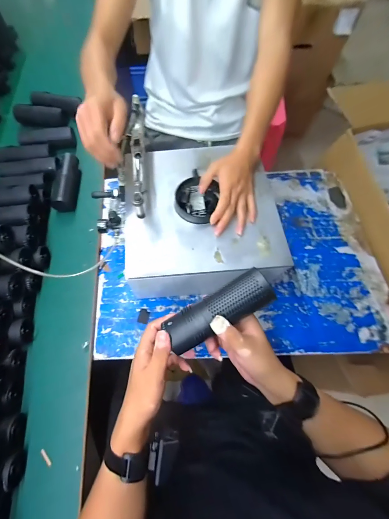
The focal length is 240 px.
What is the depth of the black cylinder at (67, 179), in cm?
67.9
